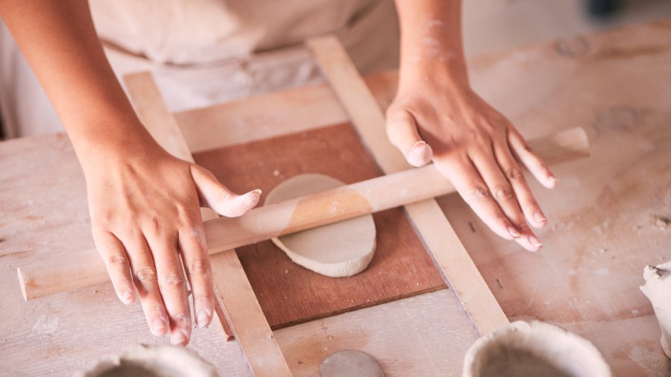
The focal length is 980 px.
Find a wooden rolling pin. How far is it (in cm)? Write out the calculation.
Location: (290, 217)
Endpoints: (21, 284), (585, 141)
Span in the image = √((585 − 21)² + (284 − 141)²) = 582 px
True span ≈ 45.8 cm
Distance = focal length × true span / span in the image = 980 × 45.8 / 582 = 77.1 cm
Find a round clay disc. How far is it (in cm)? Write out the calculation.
Location: (328, 238)
Endpoints: (281, 183), (360, 271)
Span in the image = √((360 − 281)² + (271 − 183)²) = 118 px
True span ≈ 9.3 cm
Distance = focal length × true span / span in the image = 980 × 9.3 / 118 = 77.2 cm
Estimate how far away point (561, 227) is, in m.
0.804
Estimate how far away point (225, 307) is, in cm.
71.8
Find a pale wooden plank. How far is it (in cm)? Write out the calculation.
Location: (394, 163)
Endpoints: (317, 38), (494, 326)
Span in the image = √((494 − 317)² + (326 − 38)²) = 338 px
True span ≈ 27.8 cm
Distance = focal length × true span / span in the image = 980 × 27.8 / 338 = 80.6 cm
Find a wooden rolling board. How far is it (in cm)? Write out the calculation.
Location: (294, 280)
Endpoints: (250, 144), (382, 300)
Span in the image = √((382 − 250)² + (300 − 144)²) = 204 px
True span ≈ 16.3 cm
Distance = focal length × true span / span in the image = 980 × 16.3 / 204 = 78.3 cm
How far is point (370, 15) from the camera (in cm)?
104.1
